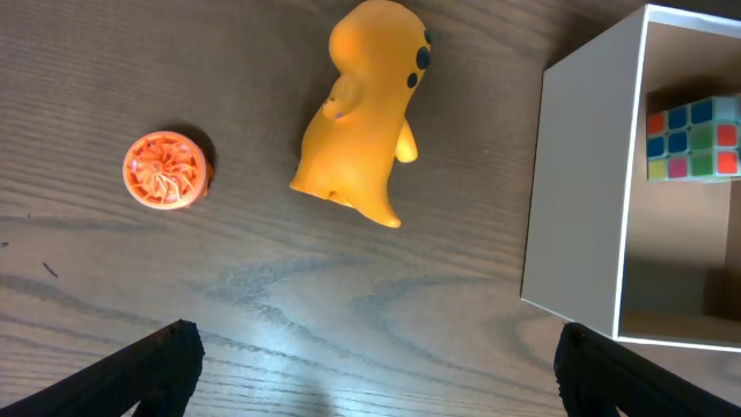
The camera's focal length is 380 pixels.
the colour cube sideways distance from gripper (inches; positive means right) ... 9.2
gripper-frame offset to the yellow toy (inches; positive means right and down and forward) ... (-0.3, -0.6, 5.8)
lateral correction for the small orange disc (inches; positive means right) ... -5.3
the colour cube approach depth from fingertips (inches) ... 7.7
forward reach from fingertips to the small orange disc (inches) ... 6.3
